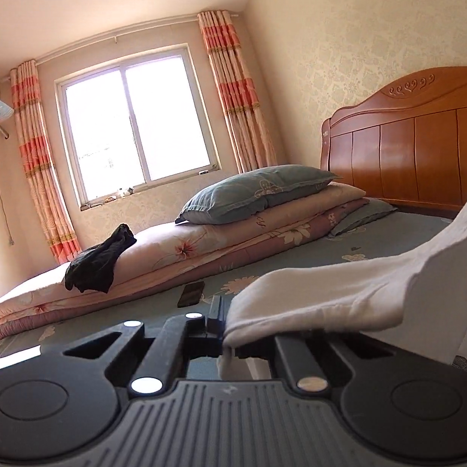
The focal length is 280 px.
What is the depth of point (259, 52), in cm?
245.4
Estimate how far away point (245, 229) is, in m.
1.141
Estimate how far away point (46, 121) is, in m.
2.182
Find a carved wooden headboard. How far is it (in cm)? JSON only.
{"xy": [433, 147], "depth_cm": 94.6}
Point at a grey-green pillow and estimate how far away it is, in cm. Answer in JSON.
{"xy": [256, 193], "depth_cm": 112.3}
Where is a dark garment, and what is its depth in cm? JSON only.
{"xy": [100, 259], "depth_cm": 98.4}
